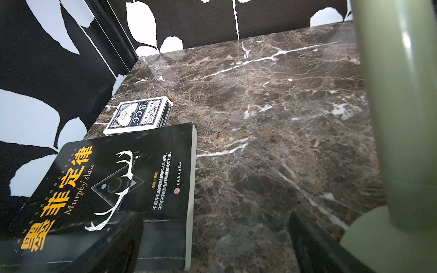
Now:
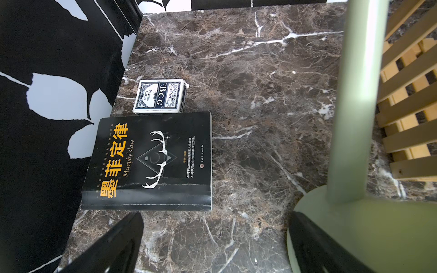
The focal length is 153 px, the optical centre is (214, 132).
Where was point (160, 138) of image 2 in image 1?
[128, 159]
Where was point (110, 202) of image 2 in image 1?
[30, 260]
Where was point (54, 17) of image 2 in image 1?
[40, 45]
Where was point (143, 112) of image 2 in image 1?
[116, 132]
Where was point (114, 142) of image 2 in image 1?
[70, 169]
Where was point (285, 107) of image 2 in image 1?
[287, 112]
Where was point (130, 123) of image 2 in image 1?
[97, 145]
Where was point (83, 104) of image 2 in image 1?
[53, 130]
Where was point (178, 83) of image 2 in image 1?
[160, 100]
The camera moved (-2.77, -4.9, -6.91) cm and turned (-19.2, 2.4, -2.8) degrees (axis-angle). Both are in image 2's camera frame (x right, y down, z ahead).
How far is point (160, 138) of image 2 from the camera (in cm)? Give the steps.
In image 1: (128, 159)
Lens distortion: small
Without the rotation = (128, 159) rotated by (19.2, -2.4, 2.8) degrees = (119, 103)
Disparity in x = 119 - 160 = -41 px
Pixels from centre = 119 - 214 = -95 px
Depth = (focal length × move right - pixels from centre × move ahead) / disparity = (153 × (-2.77) - (-95) × (-6.91)) / (-41) = (-423.81 - 656.45) / (-41) = -1080.26 / (-41) = 26.3 cm
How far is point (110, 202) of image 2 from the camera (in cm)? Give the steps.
In image 1: (30, 260)
Lens distortion: small, but non-square pixels can throw off triangulation
Depth by eye ≈ 24.1 cm
